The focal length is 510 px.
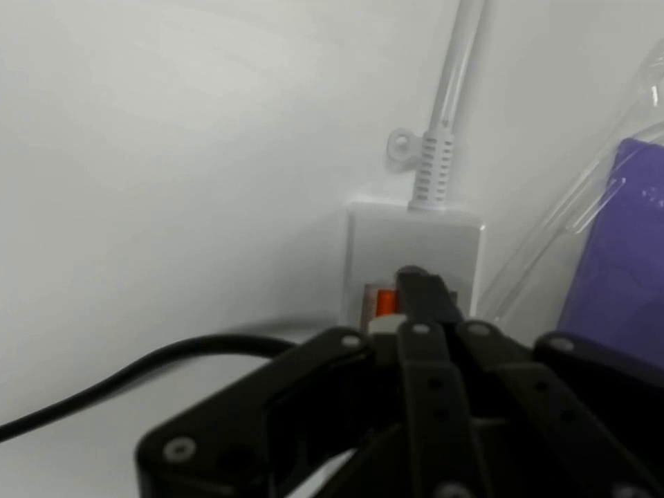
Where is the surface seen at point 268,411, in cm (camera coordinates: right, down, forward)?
(-1.2, 3.1, 9.5)

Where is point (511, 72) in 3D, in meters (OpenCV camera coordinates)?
(0.070, -0.069, 0.200)

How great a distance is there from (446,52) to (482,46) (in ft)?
0.046

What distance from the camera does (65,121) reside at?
21.0cm

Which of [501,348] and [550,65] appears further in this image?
[550,65]

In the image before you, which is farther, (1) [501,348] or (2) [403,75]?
(2) [403,75]

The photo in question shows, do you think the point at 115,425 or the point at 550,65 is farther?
the point at 115,425

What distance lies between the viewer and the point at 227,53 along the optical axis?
203 mm

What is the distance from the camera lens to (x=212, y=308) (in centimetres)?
22.1

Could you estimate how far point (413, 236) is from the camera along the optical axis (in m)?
0.207

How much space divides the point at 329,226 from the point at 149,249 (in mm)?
78

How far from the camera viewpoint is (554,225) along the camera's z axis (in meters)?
0.209

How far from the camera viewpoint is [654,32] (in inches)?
7.67

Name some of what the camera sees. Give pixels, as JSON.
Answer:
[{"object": "small red-orange rocker switch", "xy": [386, 302]}]

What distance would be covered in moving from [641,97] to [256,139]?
153mm

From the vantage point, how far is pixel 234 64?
20.4cm

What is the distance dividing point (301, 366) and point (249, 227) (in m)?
0.114

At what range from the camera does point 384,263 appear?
20.9 cm
